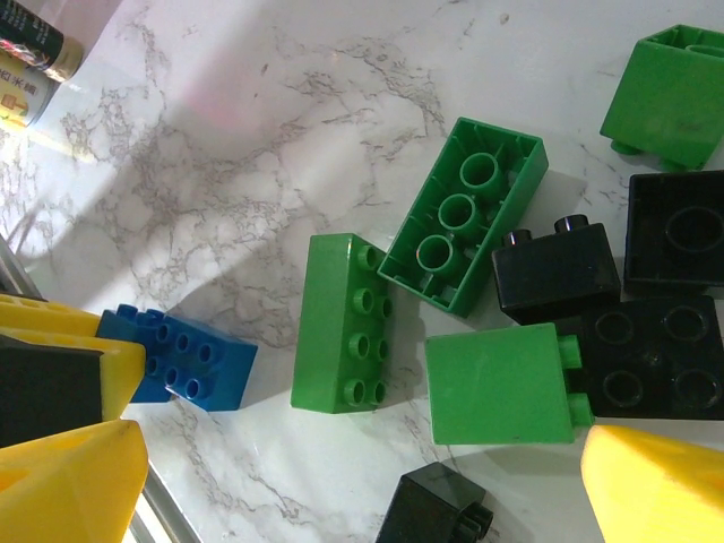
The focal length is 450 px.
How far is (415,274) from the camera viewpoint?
0.163 m

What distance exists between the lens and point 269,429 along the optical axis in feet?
0.647

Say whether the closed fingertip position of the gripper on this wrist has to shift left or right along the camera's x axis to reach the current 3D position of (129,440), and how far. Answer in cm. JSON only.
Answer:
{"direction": "left", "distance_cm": 4.7}

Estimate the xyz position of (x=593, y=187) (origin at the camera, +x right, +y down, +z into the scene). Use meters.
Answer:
(0.080, -0.030, 0.153)

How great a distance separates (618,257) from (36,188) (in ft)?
1.378

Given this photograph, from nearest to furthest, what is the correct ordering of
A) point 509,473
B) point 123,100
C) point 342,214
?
point 509,473 → point 342,214 → point 123,100

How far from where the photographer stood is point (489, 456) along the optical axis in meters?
0.150

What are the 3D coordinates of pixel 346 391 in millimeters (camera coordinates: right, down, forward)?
(-5, 40, 151)

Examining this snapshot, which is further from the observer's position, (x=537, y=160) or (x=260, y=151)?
(x=260, y=151)

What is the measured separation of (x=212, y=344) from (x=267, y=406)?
0.123ft

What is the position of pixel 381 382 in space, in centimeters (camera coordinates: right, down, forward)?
(0.8, 4.1, 16.8)

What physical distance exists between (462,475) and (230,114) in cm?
22.5

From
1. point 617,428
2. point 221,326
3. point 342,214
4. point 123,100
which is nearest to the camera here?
point 617,428

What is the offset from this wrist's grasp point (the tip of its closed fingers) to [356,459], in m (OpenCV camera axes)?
(-0.003, 0.036, 0.081)

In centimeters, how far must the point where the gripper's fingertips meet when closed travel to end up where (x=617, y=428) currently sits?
5.0

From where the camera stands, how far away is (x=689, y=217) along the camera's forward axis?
12.0 cm

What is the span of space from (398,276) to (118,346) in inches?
5.03

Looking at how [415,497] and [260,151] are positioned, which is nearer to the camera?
[415,497]

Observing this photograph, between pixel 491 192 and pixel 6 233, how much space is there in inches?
16.21

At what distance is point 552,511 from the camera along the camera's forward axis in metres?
0.138

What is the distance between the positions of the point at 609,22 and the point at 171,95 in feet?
0.843

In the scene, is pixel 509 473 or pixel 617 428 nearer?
pixel 617 428

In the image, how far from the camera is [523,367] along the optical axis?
12.2cm

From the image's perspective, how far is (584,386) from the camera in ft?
0.404

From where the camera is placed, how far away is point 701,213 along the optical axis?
0.118 m

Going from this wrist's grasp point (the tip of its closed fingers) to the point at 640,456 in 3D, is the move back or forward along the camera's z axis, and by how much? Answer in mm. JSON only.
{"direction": "back", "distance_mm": 18}

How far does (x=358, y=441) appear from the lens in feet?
0.575
